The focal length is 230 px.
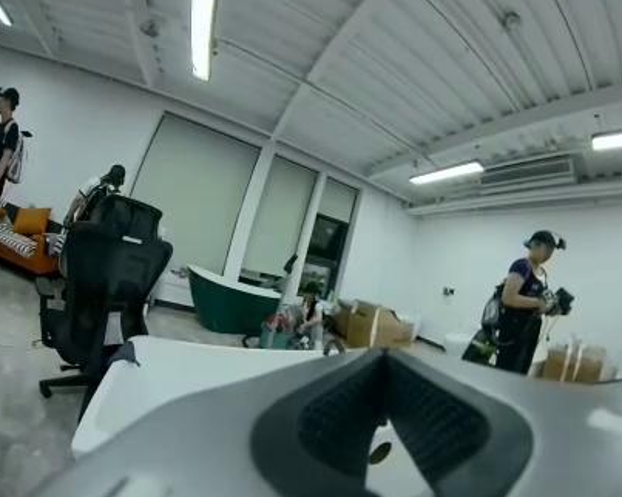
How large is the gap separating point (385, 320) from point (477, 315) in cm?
152.6

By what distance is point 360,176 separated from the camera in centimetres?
368.2

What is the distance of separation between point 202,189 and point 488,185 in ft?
12.954

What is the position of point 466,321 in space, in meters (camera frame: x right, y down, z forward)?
(2.348, 1.209, 2.995)

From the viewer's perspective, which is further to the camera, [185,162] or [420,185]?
[420,185]

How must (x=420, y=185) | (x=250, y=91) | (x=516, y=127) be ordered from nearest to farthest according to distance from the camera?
1. (x=516, y=127)
2. (x=250, y=91)
3. (x=420, y=185)

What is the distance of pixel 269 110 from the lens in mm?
2852

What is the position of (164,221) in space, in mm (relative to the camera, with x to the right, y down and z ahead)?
(-2000, -333, 3067)

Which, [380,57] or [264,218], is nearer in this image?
[380,57]

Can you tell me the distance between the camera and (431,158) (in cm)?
248.8

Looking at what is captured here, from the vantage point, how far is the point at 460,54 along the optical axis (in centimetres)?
118.3

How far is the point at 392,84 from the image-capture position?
1.794 meters

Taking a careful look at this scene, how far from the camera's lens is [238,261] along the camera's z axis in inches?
132.80

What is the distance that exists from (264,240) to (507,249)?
3644mm

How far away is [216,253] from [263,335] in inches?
61.72

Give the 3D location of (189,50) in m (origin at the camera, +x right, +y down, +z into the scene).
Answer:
(-1.440, -2.027, 1.978)

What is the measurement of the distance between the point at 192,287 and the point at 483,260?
13.151 ft

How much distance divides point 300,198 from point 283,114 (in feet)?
4.503

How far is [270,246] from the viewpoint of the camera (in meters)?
3.600

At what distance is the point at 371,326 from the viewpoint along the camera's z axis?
2796 millimetres

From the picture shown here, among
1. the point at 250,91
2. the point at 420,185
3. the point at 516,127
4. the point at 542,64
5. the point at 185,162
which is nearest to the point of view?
the point at 542,64

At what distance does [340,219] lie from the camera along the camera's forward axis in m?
4.022

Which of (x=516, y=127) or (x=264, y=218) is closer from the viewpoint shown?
(x=516, y=127)
